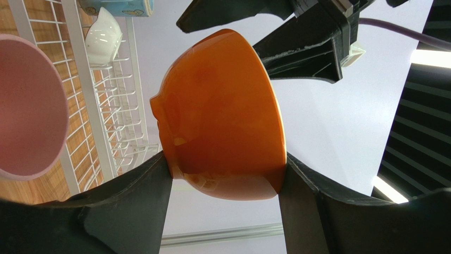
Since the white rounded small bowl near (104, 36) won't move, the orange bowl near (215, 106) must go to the left in the image to meet it.
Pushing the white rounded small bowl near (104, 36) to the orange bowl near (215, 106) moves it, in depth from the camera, closer
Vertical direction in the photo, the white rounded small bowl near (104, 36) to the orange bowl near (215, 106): down.
